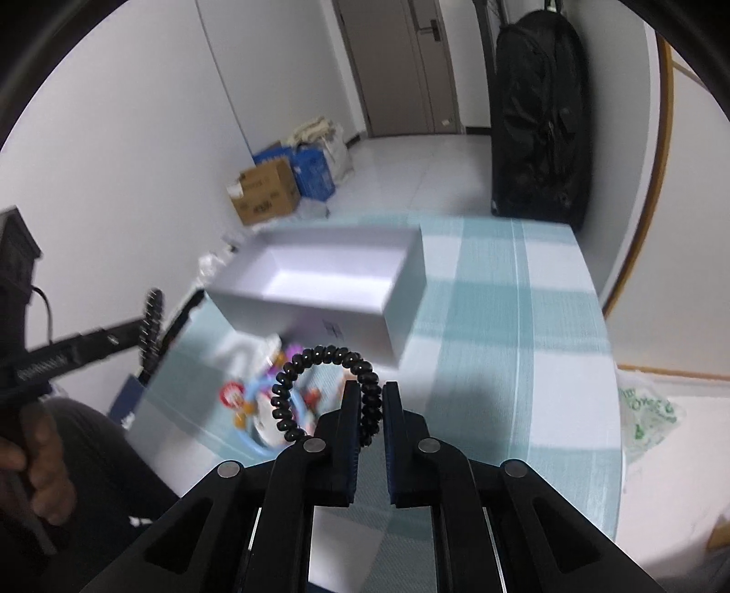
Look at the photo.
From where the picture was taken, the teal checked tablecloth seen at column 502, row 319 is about 0.214 meters away.
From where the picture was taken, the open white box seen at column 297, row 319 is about 0.202 meters away.
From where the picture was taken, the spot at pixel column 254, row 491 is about 0.061 meters away.
